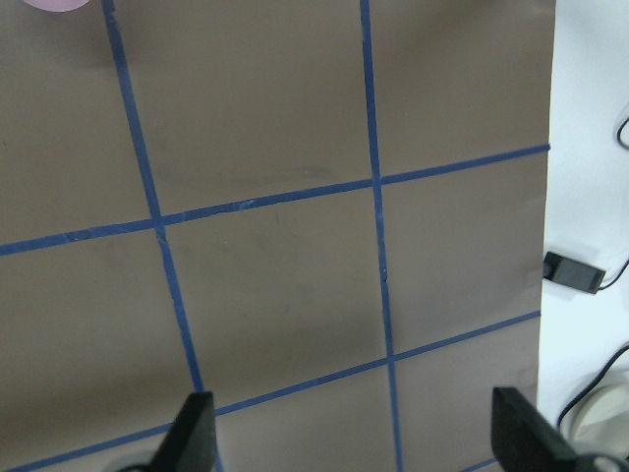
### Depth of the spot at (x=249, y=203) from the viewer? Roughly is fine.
around 48 centimetres

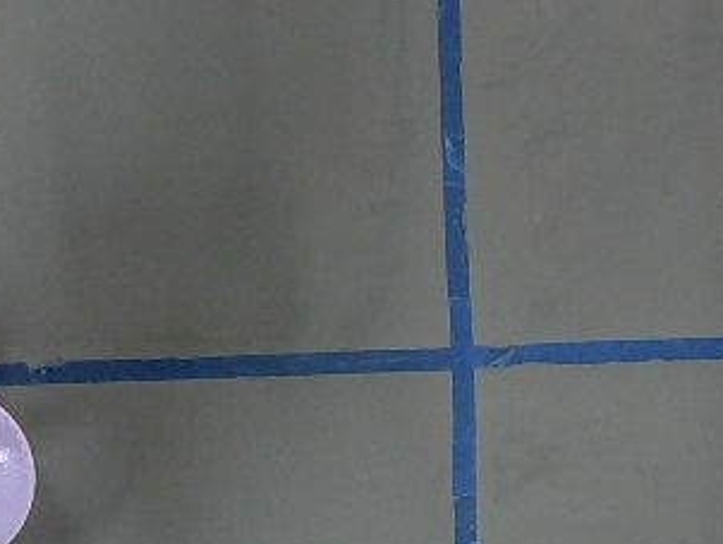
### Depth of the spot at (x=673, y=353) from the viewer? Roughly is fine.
around 49 centimetres

